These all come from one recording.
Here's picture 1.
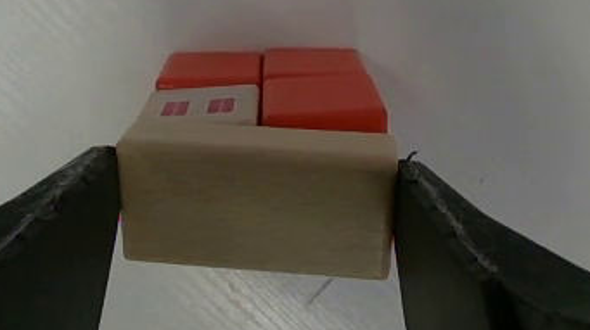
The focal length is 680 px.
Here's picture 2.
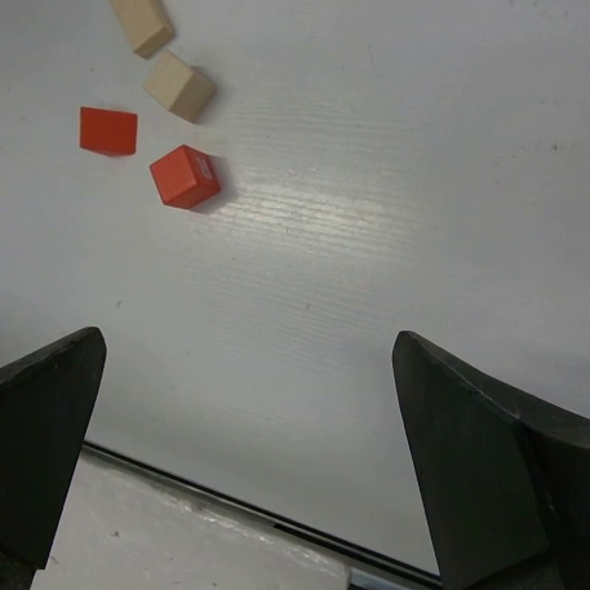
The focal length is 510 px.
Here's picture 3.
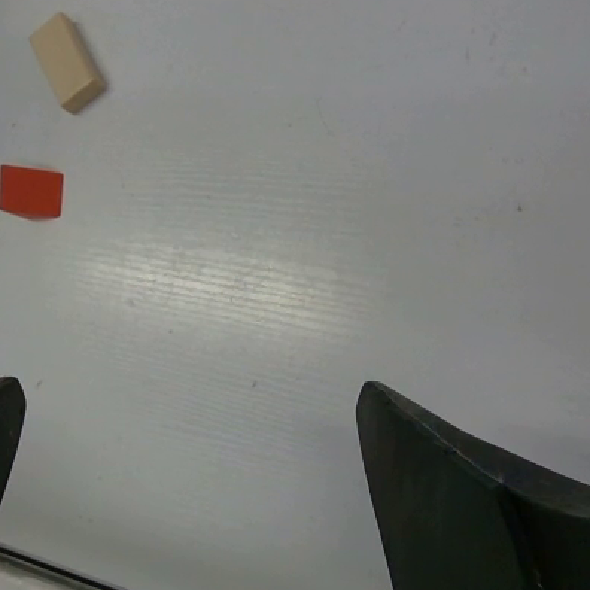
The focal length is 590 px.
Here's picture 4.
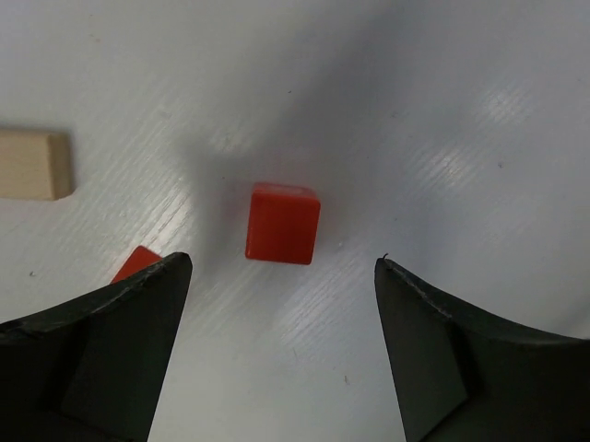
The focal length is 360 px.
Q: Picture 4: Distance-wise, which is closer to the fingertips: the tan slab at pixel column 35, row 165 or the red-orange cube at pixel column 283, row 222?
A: red-orange cube
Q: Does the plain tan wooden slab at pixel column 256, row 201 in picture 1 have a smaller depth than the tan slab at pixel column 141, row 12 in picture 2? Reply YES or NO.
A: YES
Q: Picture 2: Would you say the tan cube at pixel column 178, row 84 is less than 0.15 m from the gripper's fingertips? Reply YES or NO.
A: NO
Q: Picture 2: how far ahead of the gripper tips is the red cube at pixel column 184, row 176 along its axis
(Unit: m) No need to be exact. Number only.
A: 0.17
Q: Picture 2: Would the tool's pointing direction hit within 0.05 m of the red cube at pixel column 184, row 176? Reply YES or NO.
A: NO
